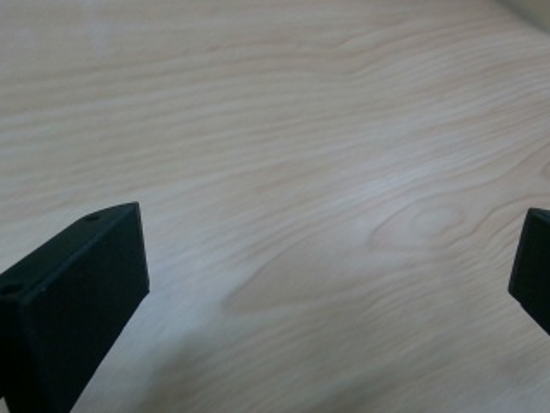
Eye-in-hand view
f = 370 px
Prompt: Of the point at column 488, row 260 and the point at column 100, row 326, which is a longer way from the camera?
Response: The point at column 488, row 260

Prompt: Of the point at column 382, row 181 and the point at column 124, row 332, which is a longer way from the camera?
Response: The point at column 382, row 181

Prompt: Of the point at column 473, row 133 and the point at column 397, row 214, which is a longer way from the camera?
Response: The point at column 473, row 133

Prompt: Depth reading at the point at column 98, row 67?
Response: 18.3 cm

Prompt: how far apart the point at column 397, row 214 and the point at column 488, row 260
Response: 3.8 cm

